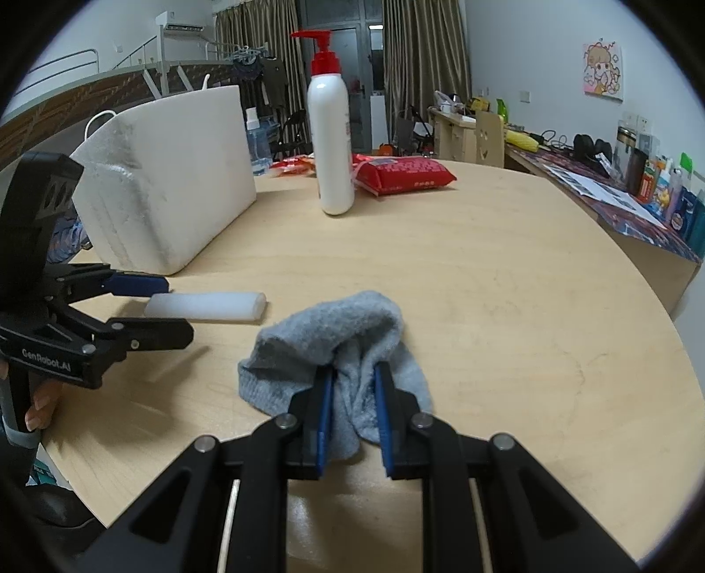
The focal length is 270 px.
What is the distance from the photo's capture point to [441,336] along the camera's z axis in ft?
0.477

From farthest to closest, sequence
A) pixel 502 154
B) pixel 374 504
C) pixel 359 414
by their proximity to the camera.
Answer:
pixel 502 154 → pixel 359 414 → pixel 374 504

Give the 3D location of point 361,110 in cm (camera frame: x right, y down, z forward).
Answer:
(11.0, -244.7, 286.4)

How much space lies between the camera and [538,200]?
298 mm

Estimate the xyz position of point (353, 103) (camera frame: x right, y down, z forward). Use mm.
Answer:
(2, -2531, 2816)

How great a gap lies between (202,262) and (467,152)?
59.20 inches

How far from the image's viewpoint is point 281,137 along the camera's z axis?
2.992 m

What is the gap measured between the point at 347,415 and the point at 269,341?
4.5 cm

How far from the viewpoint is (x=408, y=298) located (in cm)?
16.9

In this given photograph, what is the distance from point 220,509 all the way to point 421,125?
3012 mm

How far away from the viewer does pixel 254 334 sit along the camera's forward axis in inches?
6.02

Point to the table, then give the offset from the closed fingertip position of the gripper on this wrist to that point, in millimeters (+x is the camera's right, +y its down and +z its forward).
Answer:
(506,308), offset (100, -31, 28)

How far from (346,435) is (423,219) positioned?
0.212m

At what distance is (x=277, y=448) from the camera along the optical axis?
0.064 m

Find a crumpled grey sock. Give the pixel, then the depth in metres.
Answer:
(339, 348), 0.109 metres

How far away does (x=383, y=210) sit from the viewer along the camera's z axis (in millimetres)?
266

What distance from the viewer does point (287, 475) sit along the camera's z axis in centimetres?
6.2

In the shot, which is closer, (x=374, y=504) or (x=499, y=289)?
(x=374, y=504)

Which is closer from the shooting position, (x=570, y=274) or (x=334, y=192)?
(x=570, y=274)
